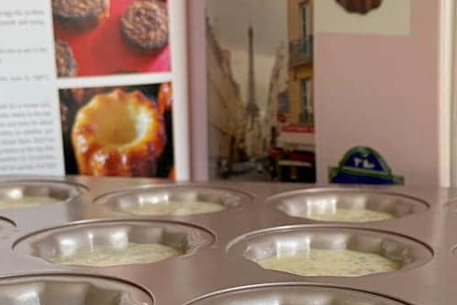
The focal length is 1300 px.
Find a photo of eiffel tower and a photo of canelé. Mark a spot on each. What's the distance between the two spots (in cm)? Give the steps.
Photo of eiffel tower: pixel (264, 92), depth ≈ 53.8 cm
Photo of canelé: pixel (110, 25), depth ≈ 52.8 cm
Offset in the image plane ≈ 6.7 cm
Depth offset = 53.8 - 52.8 = 1.0 cm
Distance = sqrt(offset in the image plane^2 + depth offset^2) = sqrt(6.7^2 + 1.0^2) = 6.8 cm
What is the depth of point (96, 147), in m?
0.540
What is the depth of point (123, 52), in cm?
53.1
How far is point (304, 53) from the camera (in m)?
0.527
